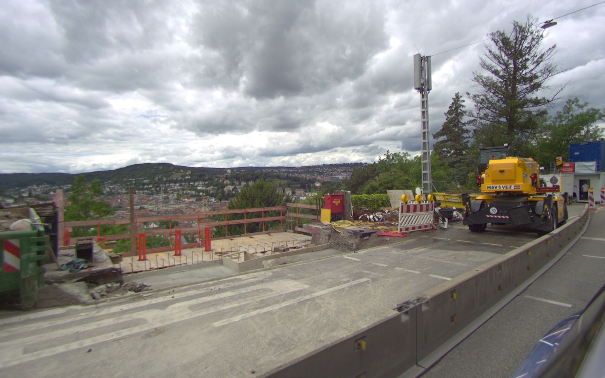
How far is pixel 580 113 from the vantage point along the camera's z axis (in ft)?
107

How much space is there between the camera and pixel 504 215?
32.2 ft

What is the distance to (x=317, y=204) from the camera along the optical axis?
15548mm

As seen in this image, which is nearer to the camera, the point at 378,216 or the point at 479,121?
the point at 378,216

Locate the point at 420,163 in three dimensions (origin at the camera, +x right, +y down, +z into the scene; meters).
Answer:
(8.59, -1.48, 21.98)

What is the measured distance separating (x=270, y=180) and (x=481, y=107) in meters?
24.3

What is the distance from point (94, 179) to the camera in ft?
64.0

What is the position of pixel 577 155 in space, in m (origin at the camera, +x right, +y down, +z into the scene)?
(27.44, -2.80, 30.74)

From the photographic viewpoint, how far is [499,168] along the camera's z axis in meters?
9.62

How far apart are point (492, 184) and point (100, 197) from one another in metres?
22.4

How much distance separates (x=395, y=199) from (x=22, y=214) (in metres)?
14.3

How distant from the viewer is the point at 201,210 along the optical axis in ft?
40.9

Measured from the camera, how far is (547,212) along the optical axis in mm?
8934

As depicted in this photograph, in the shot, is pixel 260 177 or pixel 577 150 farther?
pixel 577 150

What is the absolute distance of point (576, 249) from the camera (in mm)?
7473

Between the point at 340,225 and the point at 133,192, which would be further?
the point at 340,225

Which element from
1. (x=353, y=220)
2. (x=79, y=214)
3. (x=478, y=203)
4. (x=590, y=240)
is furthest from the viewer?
(x=79, y=214)

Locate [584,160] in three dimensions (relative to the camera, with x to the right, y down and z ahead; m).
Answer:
(27.02, -2.25, 29.49)

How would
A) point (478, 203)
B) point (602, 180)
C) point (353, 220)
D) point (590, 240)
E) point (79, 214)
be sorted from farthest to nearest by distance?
point (602, 180) > point (79, 214) > point (353, 220) > point (478, 203) > point (590, 240)

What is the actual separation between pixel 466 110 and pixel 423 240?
29.9m

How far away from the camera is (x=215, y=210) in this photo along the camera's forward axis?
12842 millimetres

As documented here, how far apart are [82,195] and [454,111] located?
36238mm

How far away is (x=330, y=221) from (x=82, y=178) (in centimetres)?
1674
